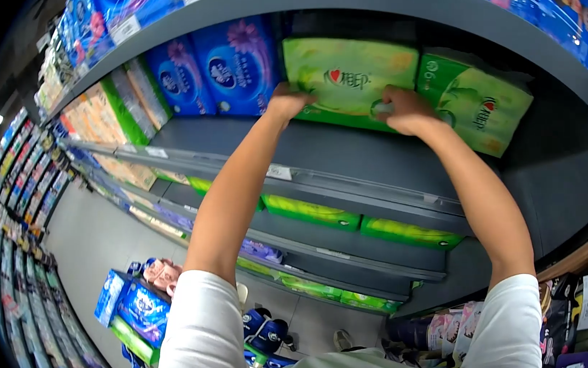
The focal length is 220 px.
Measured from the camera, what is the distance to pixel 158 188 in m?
1.010

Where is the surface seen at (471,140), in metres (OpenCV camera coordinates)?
(0.390, -0.104, 0.368)

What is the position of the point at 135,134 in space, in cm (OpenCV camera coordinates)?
(-49.9, -16.1, 55.2)

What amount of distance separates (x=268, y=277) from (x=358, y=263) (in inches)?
38.74

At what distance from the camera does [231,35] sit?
39.0cm

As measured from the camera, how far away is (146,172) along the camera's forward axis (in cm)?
95.5

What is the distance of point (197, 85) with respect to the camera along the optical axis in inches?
21.45

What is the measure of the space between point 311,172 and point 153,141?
22.28 inches

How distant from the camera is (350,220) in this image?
2.138ft

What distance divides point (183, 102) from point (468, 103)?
78.0cm

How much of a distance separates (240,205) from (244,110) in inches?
15.01

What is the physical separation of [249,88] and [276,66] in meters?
0.094

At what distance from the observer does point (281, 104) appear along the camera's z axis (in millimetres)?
342

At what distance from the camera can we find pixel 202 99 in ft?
1.911

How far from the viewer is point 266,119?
1.066 feet

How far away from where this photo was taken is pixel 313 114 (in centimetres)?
48.0

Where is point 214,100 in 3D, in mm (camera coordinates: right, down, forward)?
(-231, -238, 574)
